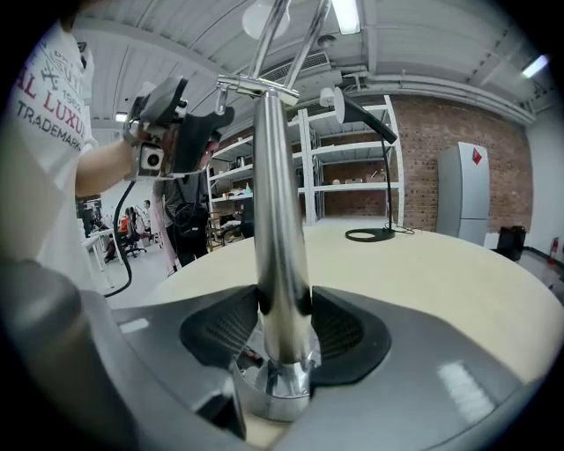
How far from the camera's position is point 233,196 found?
6.601 feet

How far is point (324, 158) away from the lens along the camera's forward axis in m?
1.55

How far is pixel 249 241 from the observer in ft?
1.72

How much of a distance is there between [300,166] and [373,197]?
1156 mm

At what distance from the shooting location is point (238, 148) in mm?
1861

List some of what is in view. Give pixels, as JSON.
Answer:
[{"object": "post", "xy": [280, 263]}]

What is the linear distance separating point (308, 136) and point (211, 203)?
208.8 centimetres

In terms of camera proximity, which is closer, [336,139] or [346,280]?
[346,280]

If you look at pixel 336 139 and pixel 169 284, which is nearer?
pixel 169 284

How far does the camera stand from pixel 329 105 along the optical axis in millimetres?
1206

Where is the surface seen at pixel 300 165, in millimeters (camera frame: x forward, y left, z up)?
(1847, -208, 842)

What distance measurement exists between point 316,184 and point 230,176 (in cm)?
151.8

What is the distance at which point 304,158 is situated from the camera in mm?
1370

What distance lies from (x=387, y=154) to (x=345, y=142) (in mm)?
625

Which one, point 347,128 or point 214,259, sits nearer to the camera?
point 214,259

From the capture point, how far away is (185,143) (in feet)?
0.42

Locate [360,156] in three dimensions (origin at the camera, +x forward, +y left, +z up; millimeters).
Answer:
(1459, -957, 845)

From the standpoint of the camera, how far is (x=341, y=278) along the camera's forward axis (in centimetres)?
23.9
